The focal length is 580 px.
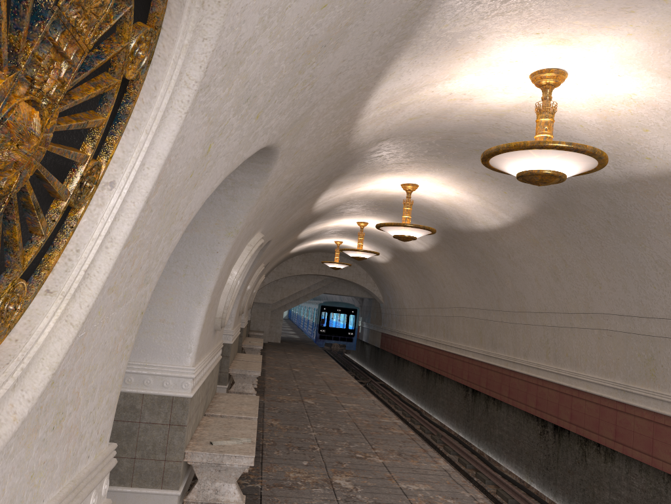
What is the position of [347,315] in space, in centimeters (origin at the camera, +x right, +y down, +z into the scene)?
(63, 331, 3006)

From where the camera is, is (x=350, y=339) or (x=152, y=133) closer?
(x=152, y=133)

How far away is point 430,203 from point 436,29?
23.8 feet

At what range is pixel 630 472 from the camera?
25.8 feet

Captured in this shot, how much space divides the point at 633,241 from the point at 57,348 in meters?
7.25

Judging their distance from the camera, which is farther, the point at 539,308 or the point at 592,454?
the point at 539,308

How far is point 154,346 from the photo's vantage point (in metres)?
5.02

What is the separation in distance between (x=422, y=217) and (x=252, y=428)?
7052 millimetres

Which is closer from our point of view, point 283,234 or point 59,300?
point 59,300

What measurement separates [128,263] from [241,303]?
34.1ft

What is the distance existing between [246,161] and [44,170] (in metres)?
3.16

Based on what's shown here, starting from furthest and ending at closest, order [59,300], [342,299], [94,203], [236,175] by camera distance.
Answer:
1. [342,299]
2. [236,175]
3. [94,203]
4. [59,300]

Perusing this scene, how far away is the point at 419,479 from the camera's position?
6711 mm

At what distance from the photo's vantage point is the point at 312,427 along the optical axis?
8909 mm

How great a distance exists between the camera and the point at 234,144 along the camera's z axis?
102 inches

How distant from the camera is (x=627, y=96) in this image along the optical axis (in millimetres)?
5020

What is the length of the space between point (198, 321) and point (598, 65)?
12.9 ft

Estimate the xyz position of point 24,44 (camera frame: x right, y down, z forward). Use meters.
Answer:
(-0.41, -0.27, 0.77)

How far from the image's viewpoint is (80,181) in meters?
1.15

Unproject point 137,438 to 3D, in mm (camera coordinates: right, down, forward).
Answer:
(-1685, 1579, 4940)

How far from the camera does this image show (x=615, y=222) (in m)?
7.15

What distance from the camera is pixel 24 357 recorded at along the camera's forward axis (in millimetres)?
1094

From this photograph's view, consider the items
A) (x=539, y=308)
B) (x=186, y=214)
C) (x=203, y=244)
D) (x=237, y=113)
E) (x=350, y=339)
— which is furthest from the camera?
(x=350, y=339)
